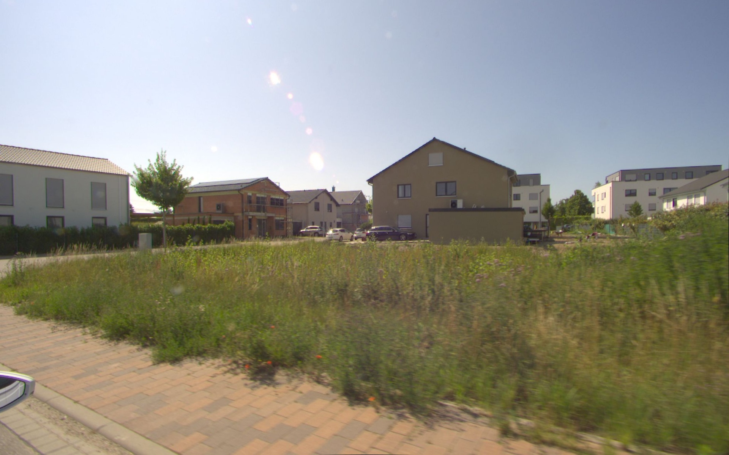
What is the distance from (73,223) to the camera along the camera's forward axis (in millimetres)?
28637

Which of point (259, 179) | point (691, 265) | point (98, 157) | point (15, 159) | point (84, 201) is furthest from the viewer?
point (259, 179)

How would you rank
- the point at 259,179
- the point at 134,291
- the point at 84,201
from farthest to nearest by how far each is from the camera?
the point at 259,179 > the point at 84,201 > the point at 134,291

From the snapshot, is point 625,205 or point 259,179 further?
point 625,205

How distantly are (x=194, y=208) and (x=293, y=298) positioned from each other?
154 ft

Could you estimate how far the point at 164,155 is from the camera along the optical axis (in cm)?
2351

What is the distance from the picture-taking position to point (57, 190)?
27891 mm

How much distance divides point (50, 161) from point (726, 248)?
37.4 metres

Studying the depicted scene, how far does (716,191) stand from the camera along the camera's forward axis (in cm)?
4883

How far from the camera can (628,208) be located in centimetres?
7570

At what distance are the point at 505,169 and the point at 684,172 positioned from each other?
2527 inches

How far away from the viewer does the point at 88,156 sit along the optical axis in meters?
33.0

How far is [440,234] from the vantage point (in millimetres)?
29472

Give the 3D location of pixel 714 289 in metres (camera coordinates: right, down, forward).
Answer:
(3.66, 0.55, 3.90)

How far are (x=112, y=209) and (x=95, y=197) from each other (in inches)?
59.4

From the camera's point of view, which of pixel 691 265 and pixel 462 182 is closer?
pixel 691 265

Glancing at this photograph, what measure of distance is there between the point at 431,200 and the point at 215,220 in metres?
25.1

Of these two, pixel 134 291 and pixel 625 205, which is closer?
pixel 134 291

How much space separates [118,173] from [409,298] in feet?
109

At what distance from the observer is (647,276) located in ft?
15.8

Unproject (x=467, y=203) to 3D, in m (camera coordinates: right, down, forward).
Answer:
(9.38, -2.73, 34.00)

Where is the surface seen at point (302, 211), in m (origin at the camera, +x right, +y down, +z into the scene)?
(-9.97, -3.60, 59.79)

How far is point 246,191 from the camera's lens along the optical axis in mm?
46203
